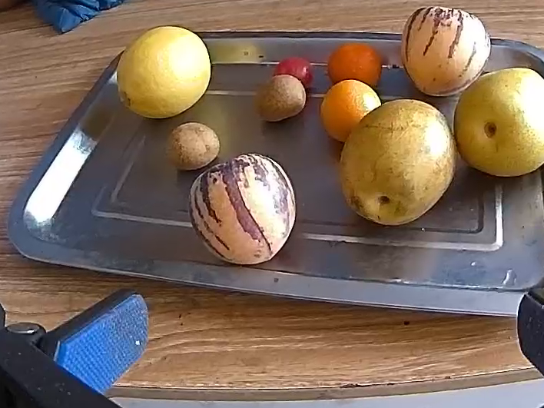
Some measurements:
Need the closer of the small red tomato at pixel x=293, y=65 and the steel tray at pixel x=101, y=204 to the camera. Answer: the steel tray
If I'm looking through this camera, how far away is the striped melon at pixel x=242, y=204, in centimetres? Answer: approx. 23.4cm
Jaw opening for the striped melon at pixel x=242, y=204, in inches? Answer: approx. 1.8in
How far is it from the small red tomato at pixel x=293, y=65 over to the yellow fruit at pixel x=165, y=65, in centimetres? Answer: approx. 7.8cm
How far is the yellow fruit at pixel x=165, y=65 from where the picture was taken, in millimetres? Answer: approx. 325mm
